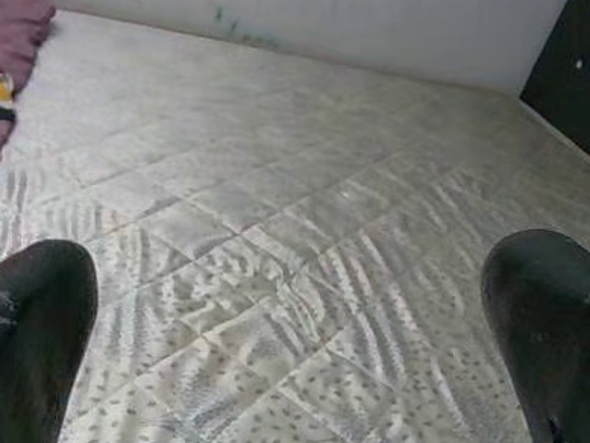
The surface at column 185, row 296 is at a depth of 0.65 m.
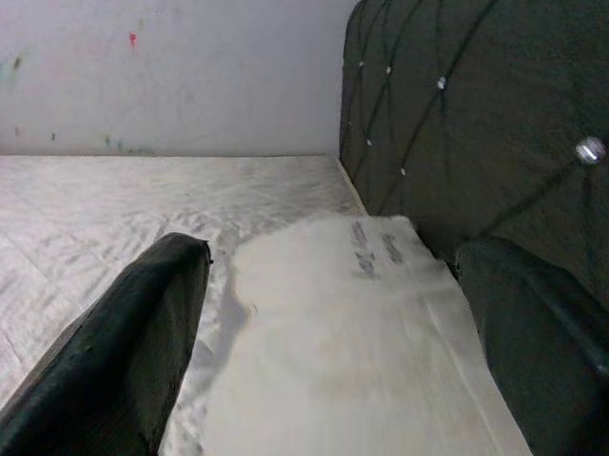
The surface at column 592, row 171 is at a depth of 0.29 m.
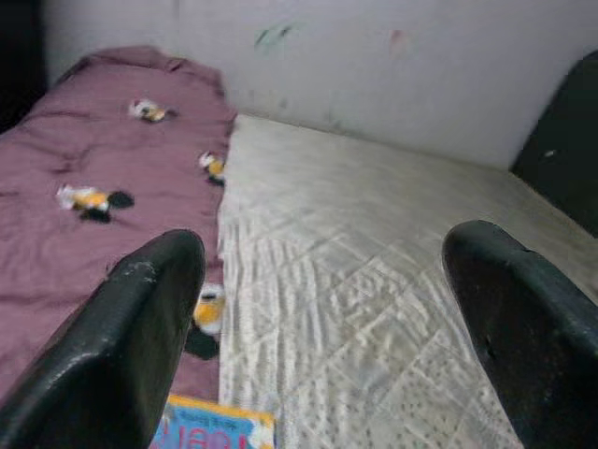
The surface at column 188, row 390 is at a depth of 0.44 m.
